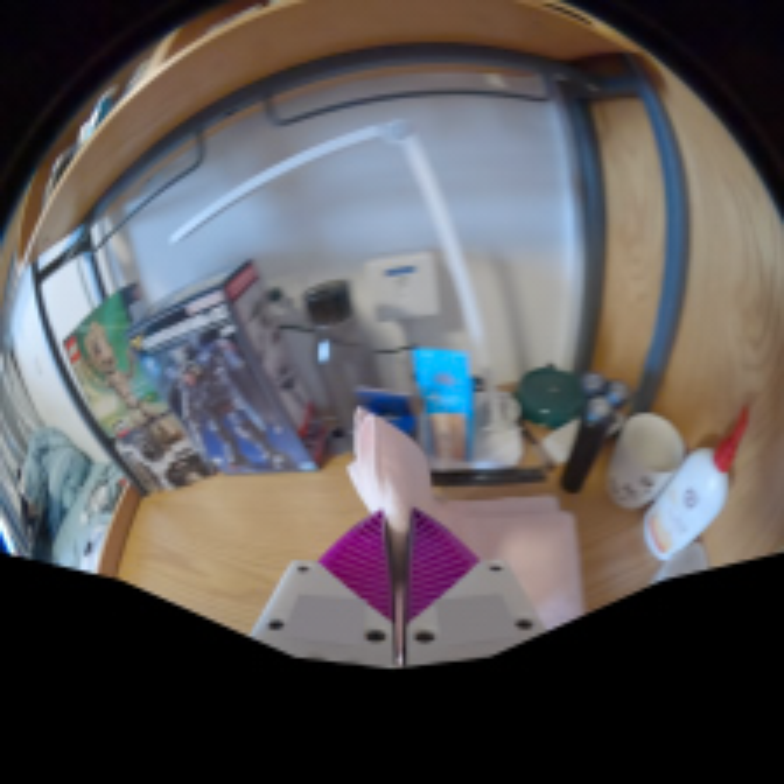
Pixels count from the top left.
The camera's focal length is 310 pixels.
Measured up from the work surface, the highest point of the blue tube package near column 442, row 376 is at 184 millimetres.
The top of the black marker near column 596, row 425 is 153 millimetres above the work surface.
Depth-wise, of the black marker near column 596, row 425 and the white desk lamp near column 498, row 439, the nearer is the black marker.
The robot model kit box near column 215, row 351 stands 304 millimetres high.
